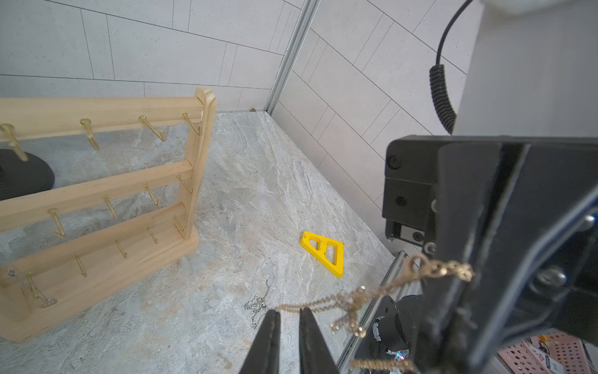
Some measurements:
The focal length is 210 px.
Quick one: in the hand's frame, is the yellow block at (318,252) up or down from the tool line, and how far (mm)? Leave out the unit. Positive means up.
-260
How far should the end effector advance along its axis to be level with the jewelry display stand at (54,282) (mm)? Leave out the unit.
135
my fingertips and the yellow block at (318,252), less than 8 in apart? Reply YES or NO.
NO.
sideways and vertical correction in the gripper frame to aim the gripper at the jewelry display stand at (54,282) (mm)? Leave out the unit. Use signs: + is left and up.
[311, -130]
